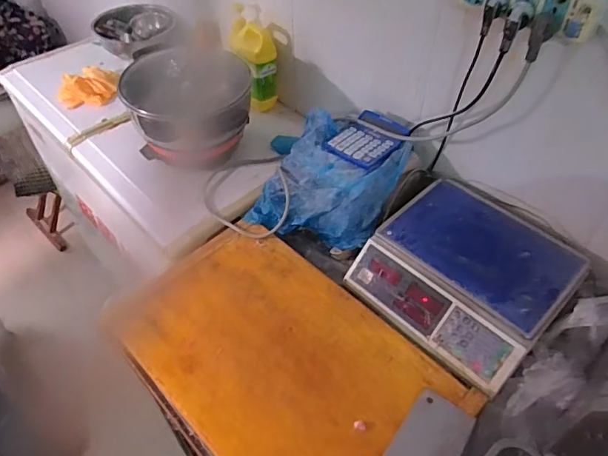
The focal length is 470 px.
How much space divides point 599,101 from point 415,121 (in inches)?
14.28

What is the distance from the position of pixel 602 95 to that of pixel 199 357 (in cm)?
76.4

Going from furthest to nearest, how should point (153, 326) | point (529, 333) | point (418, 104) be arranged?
1. point (418, 104)
2. point (153, 326)
3. point (529, 333)

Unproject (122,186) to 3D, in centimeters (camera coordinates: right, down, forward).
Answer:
(-45.9, -10.6, 119.6)

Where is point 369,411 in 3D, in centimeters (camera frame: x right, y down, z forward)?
(10.5, 29.2, 75.1)

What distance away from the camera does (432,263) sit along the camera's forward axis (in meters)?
0.87

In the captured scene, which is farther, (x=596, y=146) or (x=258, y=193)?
(x=258, y=193)

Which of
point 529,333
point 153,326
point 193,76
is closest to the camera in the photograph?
point 529,333

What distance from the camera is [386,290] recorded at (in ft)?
2.97

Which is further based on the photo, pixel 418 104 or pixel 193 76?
pixel 193 76

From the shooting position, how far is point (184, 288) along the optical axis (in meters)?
0.92

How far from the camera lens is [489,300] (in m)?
0.82

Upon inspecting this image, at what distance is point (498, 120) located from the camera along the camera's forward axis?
87.0 cm

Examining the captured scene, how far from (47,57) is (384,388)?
1506 mm

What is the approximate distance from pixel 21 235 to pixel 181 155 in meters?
1.69

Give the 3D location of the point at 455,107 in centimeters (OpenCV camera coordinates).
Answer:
(29.0, -23.0, 90.3)

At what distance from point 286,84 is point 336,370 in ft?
2.69

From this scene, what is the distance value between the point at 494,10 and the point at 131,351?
2.679ft

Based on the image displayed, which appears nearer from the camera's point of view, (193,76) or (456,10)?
(456,10)

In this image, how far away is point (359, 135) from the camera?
1015mm

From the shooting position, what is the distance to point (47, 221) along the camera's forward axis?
226.1cm

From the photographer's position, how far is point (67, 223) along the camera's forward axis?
7.245 feet

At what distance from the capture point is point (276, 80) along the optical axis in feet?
4.23
